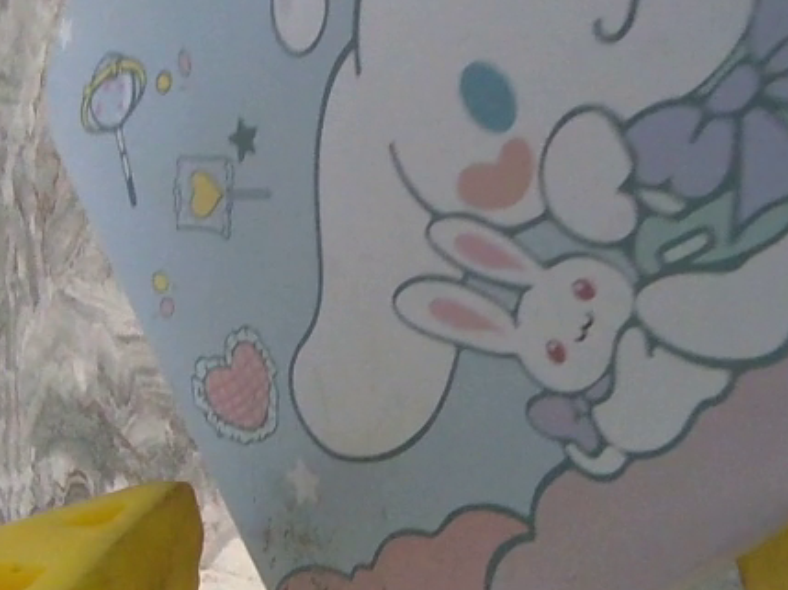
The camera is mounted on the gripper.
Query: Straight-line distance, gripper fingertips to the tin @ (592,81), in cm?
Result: 5.7
